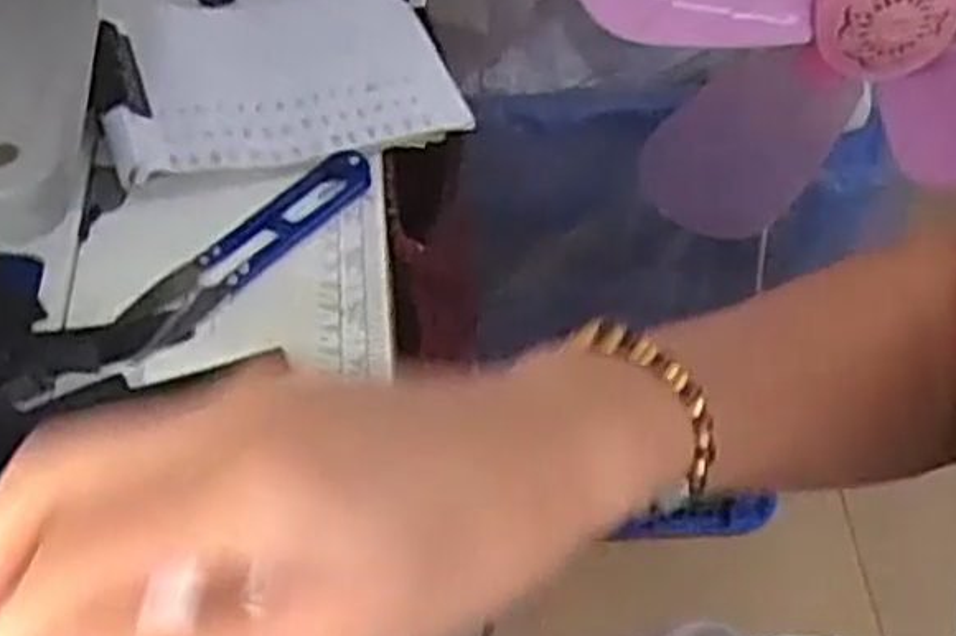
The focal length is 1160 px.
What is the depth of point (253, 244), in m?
0.44
